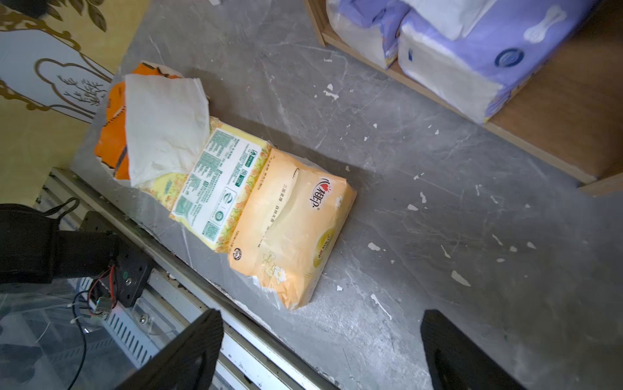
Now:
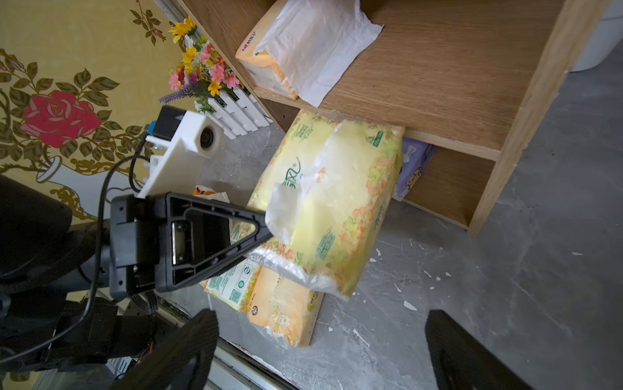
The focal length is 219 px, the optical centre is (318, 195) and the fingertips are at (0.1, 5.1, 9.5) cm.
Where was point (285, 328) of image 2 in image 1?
[278, 283]
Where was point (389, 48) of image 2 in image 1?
out of view
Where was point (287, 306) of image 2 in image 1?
[283, 257]
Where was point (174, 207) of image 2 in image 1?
out of view
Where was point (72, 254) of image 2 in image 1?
out of view
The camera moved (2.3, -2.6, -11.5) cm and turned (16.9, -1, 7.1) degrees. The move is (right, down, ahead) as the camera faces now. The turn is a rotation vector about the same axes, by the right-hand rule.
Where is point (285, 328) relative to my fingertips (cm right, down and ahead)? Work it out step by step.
Same point in image 1: (278, 283)
Lens distortion: small, but non-square pixels can throw off triangulation
Depth by eye ≈ 28.6 cm
Right of the camera ≈ -4.3 cm
Down from the camera ≈ 16.1 cm
Offset = (right, down, depth) - fingertips = (-4.3, 16.1, 28.6) - (0.1, 5.1, 9.5) = (-4.4, 11.0, 19.1) cm
Would closing now pinch that exact spot? no
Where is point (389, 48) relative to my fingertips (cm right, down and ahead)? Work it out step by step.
Same point in image 1: out of view, so can't triangulate
Depth by eye ≈ 23.8 cm
Right of the camera ≈ 7.8 cm
Down from the camera ≈ -14.9 cm
Offset = (right, down, depth) - fingertips = (7.8, -14.9, 23.8) - (0.1, 5.1, 9.5) = (7.7, -20.0, 14.3) cm
Would closing now pinch that exact spot? no
